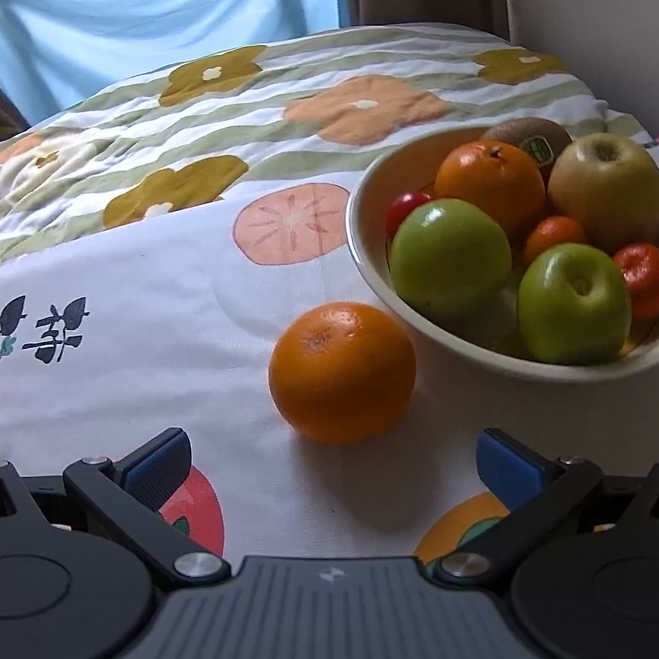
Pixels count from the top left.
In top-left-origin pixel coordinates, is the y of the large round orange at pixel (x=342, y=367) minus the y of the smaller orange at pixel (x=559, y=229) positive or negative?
Positive
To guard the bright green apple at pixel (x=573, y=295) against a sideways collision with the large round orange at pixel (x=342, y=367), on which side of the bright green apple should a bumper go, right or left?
Left
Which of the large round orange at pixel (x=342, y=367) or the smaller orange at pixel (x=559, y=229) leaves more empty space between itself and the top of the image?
The large round orange
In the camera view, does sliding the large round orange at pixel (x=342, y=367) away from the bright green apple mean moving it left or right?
Left
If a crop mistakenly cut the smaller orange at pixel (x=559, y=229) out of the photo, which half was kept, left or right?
Left
